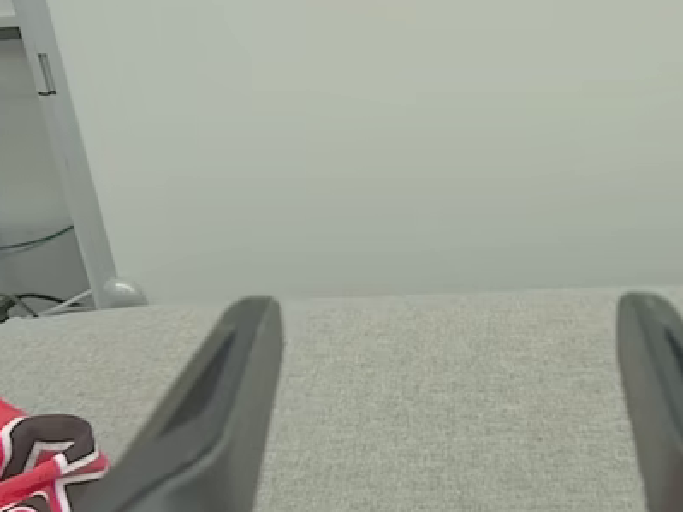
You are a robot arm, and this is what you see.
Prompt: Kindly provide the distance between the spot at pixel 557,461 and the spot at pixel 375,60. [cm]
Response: approx. 40.7 cm

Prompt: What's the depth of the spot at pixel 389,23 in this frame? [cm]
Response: approx. 64.1 cm

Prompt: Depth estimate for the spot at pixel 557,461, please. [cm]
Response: approx. 33.0 cm

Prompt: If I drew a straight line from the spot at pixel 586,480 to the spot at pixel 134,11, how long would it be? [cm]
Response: approx. 51.9 cm

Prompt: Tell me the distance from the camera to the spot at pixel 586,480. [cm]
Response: approx. 31.7 cm

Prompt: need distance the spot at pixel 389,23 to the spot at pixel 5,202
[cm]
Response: approx. 129.9 cm

